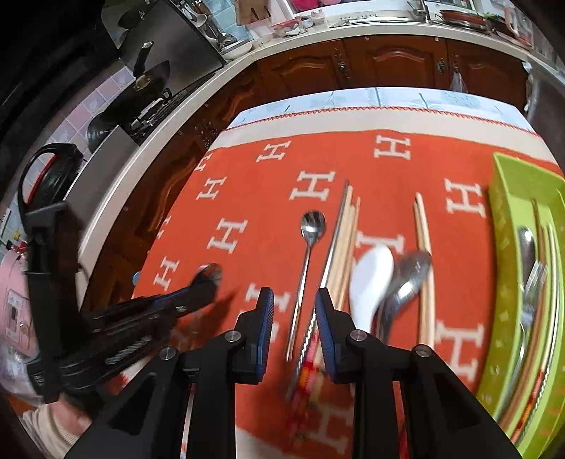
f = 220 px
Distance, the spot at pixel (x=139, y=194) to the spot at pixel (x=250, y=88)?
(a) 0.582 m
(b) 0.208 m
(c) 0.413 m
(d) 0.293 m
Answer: a
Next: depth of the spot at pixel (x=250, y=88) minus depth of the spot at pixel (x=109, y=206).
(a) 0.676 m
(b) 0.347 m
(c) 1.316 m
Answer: b
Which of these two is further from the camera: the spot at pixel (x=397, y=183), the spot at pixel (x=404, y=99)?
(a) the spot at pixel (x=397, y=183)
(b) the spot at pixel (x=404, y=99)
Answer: b
